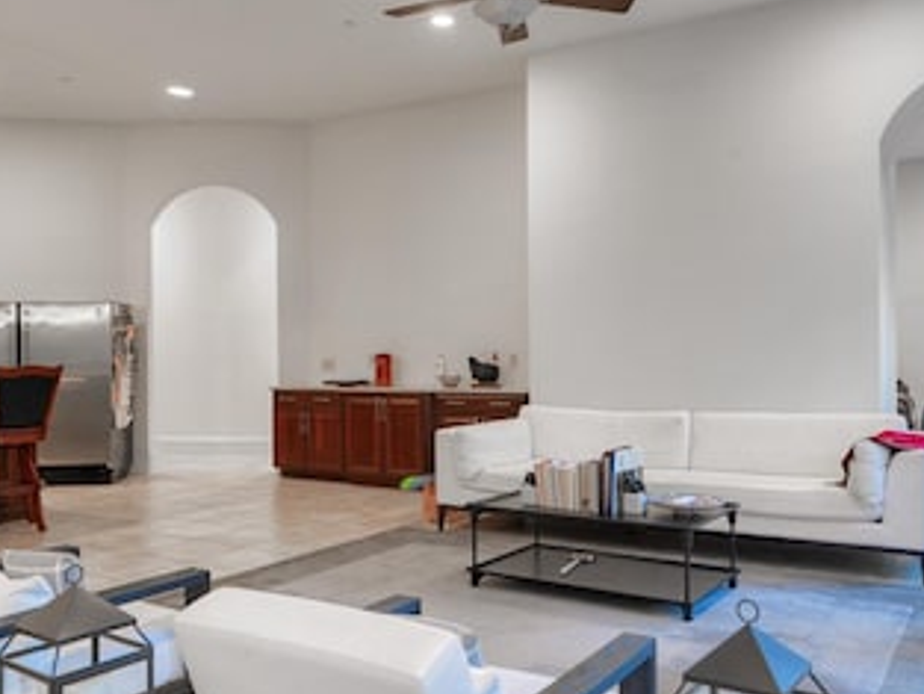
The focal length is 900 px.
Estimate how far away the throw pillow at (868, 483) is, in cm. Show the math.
Opposite edges: (871, 438), (862, 509)
Physical span ≈ 35.7 cm
Apparent span = √((871 - 862)² + (509 - 438)²) = 72 px
Depth = focal length × physical span / apparent span = 900 × 35.7 / 72 = 446.3 cm
